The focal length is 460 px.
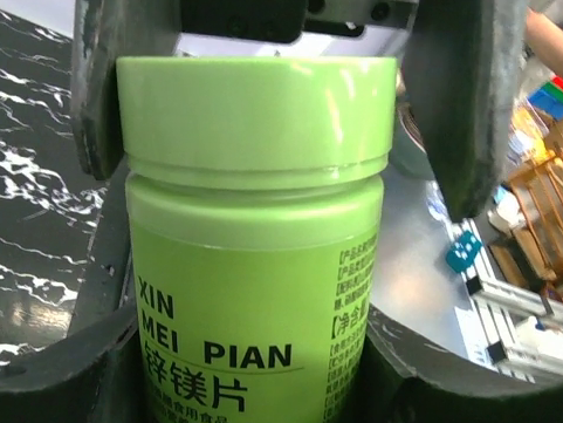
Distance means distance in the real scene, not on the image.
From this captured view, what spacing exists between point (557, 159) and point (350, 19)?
297.2cm

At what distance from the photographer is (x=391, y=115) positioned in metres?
0.080

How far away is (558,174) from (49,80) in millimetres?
2746

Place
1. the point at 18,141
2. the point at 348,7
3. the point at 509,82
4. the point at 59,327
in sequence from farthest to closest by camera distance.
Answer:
the point at 18,141 → the point at 59,327 → the point at 348,7 → the point at 509,82

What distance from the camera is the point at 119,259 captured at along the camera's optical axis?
0.462 meters

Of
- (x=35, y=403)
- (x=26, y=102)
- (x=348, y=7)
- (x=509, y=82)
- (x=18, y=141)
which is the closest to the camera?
(x=35, y=403)

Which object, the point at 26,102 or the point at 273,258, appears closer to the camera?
the point at 273,258

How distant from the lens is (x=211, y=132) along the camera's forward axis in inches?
2.54

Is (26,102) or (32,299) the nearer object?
(32,299)

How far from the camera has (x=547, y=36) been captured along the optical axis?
2.583ft

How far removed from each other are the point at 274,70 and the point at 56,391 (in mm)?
54

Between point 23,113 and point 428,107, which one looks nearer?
point 428,107

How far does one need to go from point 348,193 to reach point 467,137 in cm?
2.7

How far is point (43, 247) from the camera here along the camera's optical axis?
1.358 feet

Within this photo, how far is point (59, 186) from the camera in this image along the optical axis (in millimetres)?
462

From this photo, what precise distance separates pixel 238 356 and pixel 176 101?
0.043 m

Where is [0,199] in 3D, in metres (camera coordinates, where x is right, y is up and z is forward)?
(-0.268, 0.011, 0.420)

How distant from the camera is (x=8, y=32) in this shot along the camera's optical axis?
561 mm

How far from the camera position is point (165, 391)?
0.086 m

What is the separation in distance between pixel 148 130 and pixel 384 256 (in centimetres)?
62.5

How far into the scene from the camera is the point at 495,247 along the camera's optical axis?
2595 millimetres

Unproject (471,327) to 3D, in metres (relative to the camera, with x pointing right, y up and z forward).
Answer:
(0.274, -0.168, 0.666)

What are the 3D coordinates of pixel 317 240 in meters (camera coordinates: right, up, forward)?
(0.006, -0.005, 0.072)
